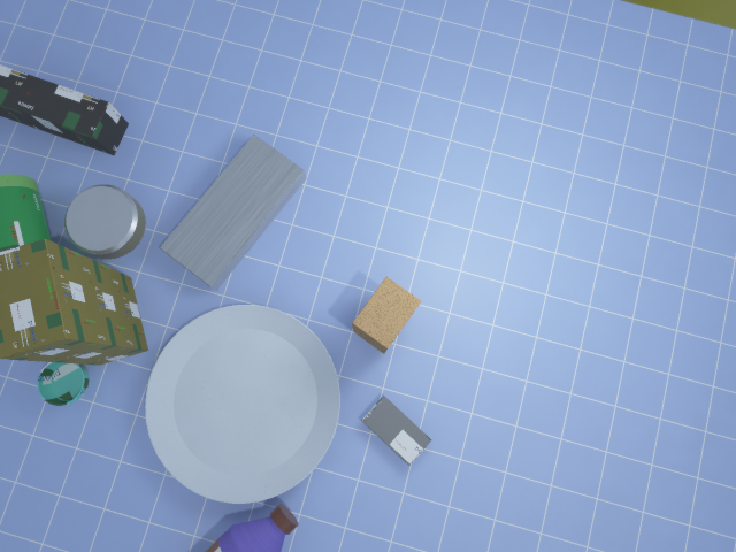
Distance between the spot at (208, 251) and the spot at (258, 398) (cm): 17.9 cm
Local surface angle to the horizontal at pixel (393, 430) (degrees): 0°
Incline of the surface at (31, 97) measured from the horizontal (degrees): 0°
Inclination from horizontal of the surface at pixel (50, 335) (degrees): 1°
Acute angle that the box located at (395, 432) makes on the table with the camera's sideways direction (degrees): 43°
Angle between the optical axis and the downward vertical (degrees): 10°
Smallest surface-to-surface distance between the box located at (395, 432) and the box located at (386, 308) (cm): 4.7 cm
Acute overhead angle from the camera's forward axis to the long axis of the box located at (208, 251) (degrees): 34°
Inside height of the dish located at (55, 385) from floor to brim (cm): 1.9 cm
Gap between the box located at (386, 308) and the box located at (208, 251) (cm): 16.0 cm
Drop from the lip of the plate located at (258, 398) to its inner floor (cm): 1.5 cm
